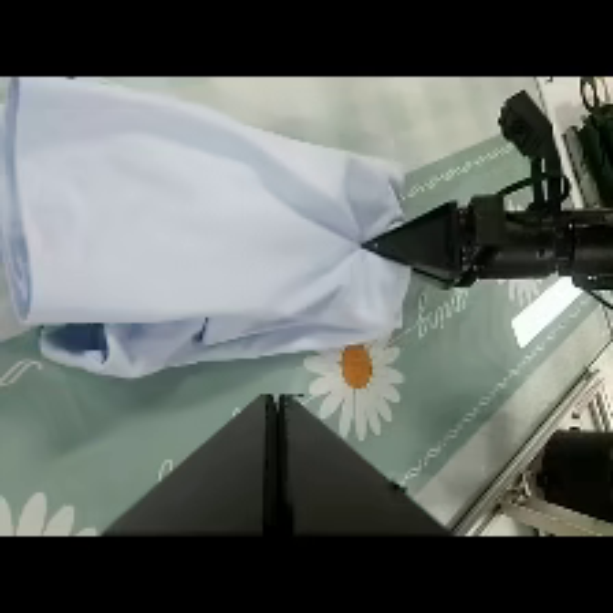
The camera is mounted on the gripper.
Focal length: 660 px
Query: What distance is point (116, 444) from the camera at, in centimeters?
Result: About 39.2 cm from the camera.
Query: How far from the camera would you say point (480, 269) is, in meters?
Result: Roughly 0.483 m.
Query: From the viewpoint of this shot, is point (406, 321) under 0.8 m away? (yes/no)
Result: yes
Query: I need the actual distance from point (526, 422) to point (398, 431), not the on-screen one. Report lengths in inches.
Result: Straight line: 8.7 in.
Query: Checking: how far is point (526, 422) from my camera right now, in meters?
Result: Its depth is about 0.712 m.
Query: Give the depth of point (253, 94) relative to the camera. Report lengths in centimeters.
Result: Its depth is about 50.1 cm.
